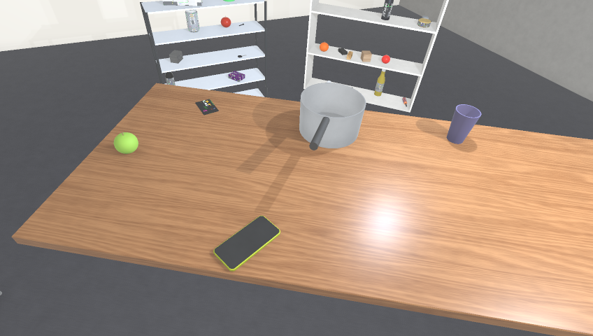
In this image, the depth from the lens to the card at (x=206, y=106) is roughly 114cm.
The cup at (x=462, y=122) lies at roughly 100cm from the camera.
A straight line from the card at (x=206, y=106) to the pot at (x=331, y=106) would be 43cm long.
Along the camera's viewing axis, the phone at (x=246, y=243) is 74cm out.
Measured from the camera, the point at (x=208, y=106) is 114cm away.
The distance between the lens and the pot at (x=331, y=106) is 113cm.
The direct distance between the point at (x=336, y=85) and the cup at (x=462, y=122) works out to 40cm.
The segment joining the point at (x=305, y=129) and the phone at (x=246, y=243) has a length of 42cm.
